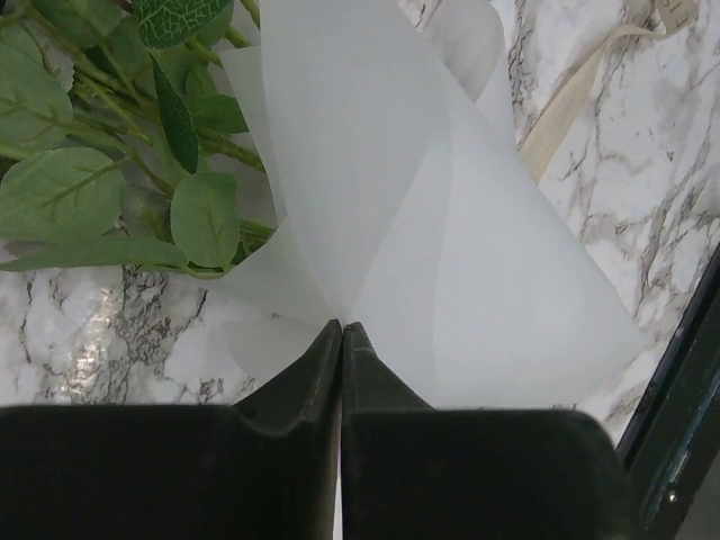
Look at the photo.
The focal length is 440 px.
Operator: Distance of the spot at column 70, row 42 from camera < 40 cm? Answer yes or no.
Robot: yes
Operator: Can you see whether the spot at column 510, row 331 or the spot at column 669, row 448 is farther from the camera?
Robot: the spot at column 669, row 448
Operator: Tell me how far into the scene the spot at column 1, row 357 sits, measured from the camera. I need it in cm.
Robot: approx. 18.6 cm
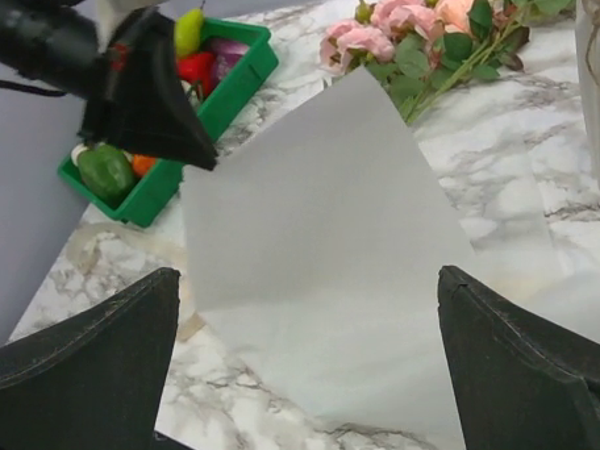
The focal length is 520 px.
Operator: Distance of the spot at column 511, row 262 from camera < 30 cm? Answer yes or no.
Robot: no
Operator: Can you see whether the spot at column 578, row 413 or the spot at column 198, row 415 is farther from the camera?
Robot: the spot at column 198, row 415
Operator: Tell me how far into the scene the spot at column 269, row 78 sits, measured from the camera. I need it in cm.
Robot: approx. 83.1 cm
